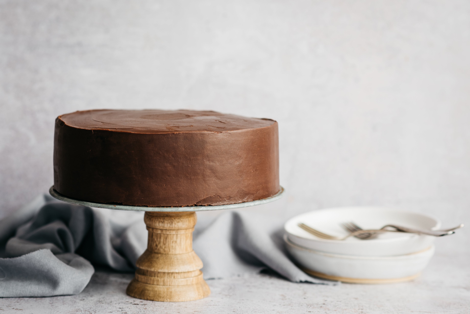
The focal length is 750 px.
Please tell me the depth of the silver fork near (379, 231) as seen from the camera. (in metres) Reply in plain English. It's roughly 0.894 m from the lens.
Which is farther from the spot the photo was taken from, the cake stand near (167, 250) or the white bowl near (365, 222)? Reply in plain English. The white bowl is further away.
